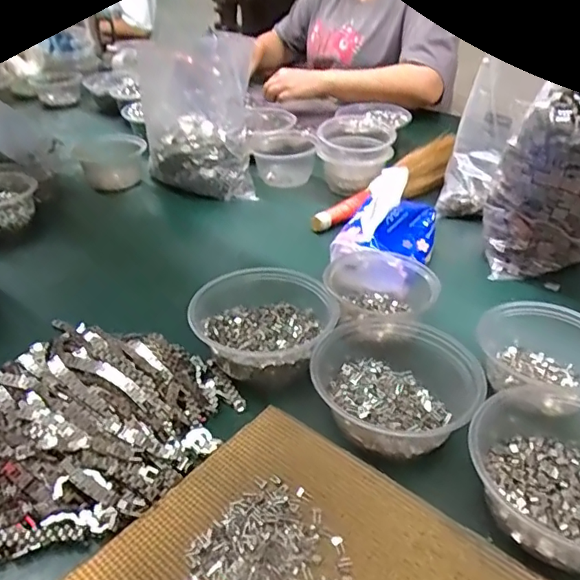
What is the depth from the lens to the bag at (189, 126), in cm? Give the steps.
Edge pixels: (223, 32), (223, 200)
Physical size parallel to the image plane ≈ 25.8 cm
Apparent size = 200 − 32 = 168 px
Focal length ≈ 540 px
Depth = focal length × physical size ÷ apparent size = 540 × 25.8 ÷ 168 = 82.9 cm
